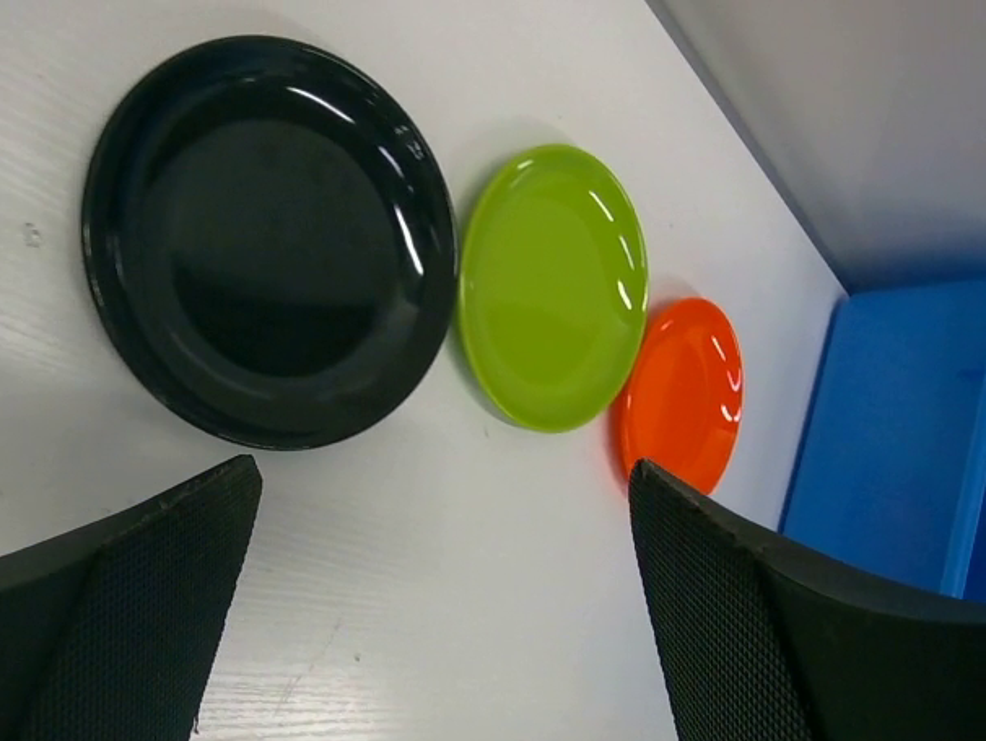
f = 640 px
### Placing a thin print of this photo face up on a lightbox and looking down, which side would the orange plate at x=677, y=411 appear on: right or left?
Right

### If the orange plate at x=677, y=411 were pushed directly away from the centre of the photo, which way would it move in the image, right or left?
Right

